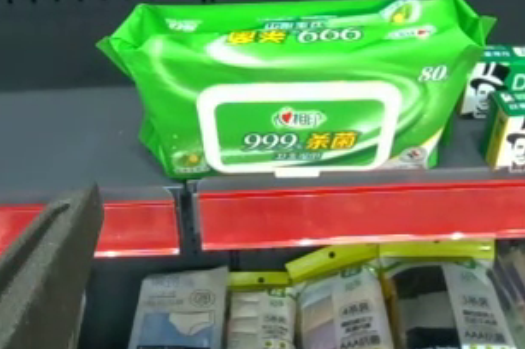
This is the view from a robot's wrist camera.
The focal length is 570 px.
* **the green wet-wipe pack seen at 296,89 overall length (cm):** 18.3
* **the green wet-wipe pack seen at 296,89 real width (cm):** 10.4
